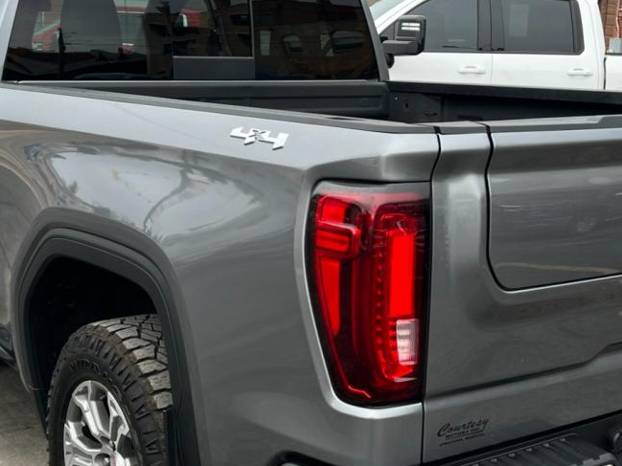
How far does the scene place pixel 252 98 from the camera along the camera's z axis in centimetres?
406

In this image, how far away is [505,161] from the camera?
6.97 ft

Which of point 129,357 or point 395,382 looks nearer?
point 395,382

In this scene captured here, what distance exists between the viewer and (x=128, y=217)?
2635 mm

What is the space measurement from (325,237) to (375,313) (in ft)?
0.61

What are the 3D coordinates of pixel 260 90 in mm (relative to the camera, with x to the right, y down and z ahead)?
(-202, -569, 4079)

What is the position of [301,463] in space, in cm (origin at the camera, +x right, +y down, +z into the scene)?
(-2, 50, 221)

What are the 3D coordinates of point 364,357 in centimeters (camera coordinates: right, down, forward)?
(11, 26, 209)

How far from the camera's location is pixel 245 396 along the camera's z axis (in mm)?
2289

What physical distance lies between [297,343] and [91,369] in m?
0.90

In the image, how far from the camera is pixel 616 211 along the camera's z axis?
2305 millimetres

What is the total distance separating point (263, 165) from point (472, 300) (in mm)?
543

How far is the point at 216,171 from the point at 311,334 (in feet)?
1.62

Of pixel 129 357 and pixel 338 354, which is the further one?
pixel 129 357

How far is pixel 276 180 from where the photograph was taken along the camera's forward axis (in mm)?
2200

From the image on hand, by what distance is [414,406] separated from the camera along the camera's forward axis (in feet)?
6.94

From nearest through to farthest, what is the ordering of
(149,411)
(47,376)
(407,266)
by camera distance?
(407,266) → (149,411) → (47,376)

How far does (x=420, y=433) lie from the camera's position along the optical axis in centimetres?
213

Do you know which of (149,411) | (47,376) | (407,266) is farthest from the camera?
(47,376)

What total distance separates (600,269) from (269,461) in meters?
0.86

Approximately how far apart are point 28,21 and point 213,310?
5.95 ft

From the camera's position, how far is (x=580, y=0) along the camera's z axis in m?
11.4

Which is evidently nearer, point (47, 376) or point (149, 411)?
point (149, 411)
